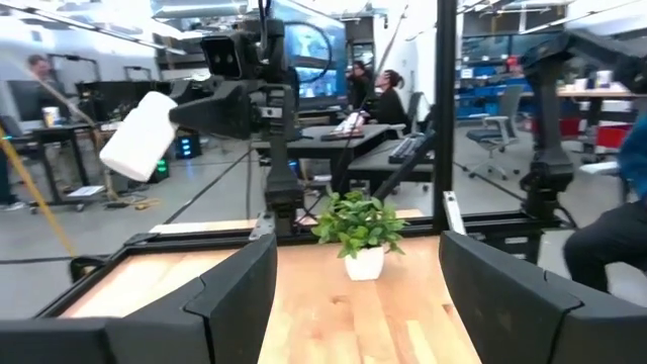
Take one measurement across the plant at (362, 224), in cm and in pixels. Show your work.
Actual span ≈ 14.9 cm
Edge pixels: (319, 223), (404, 226)
Span in the image = √((404 - 319)² + (226 - 223)²) = 85 px
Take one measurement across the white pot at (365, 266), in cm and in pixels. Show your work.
Actual span ≈ 6.8 cm
Edge pixels: (346, 267), (383, 262)
Span in the image = √((383 - 346)² + (267 - 262)²) = 37 px
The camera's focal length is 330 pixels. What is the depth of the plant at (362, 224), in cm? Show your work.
Distance = focal length · actual span / span in the image = 330 · 14.9 / 85 = 57.8 cm
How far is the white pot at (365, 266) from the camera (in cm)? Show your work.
Distance = focal length · actual span / span in the image = 330 · 6.8 / 37 = 60.6 cm
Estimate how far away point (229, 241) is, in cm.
75.9
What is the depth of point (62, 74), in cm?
446.9
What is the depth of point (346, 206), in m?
0.566
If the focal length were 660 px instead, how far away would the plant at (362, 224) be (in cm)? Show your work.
Distance = focal length · actual span / span in the image = 660 · 14.9 / 85 = 115.7 cm
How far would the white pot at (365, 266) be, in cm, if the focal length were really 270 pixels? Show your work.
Distance = focal length · actual span / span in the image = 270 · 6.8 / 37 = 49.6 cm
